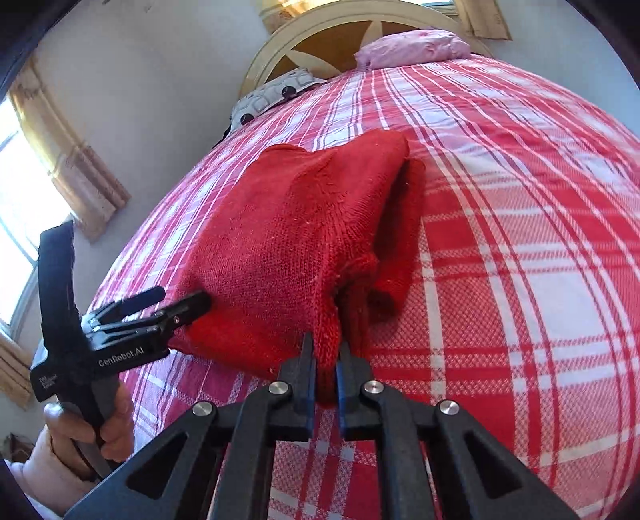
Query: How far does the spot at pixel <126, 191> lie from the point of view of this shot? Measure in meters.
Result: Around 1.188 m.
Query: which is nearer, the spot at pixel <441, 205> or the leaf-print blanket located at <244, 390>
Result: There isn't a leaf-print blanket in this view.
Query: What's the distance from my viewpoint to the red knit garment located at <304, 240>? Measure in meters.
Result: Around 0.134 m.
